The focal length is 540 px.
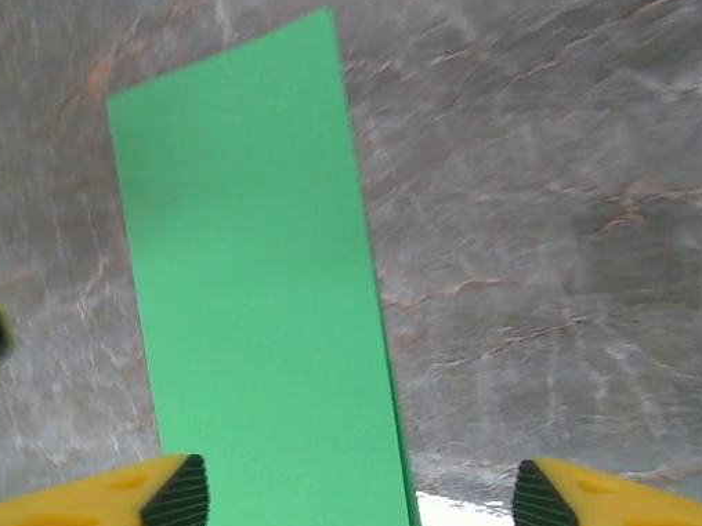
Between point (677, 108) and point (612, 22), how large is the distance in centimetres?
2.6

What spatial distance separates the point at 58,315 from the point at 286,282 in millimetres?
115

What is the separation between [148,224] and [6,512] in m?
0.145

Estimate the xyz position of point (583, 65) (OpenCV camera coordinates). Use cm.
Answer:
(5.8, -4.9, 13.4)

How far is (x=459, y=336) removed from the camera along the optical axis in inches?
5.94

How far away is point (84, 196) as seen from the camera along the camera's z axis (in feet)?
0.712

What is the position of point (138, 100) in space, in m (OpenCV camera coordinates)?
(-0.078, -0.060, 0.202)

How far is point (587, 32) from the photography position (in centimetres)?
13.4

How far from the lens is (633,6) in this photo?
0.129 metres

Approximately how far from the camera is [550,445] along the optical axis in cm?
14.1

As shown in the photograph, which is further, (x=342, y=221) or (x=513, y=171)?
(x=342, y=221)

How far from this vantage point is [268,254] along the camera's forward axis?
178mm

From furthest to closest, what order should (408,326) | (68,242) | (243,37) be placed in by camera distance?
(68,242), (243,37), (408,326)

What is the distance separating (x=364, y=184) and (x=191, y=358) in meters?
0.091

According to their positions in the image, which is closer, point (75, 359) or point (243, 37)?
point (243, 37)

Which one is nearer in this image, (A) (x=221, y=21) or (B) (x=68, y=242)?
(A) (x=221, y=21)

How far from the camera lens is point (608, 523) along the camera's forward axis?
6.5 cm

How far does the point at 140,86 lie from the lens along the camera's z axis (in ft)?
0.660

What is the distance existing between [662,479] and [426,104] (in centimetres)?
11.5

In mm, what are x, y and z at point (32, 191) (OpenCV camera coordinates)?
(-136, -31, 232)

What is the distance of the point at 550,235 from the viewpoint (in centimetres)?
13.9

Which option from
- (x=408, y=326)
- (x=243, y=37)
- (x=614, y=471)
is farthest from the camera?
(x=243, y=37)

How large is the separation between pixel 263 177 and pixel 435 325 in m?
0.074
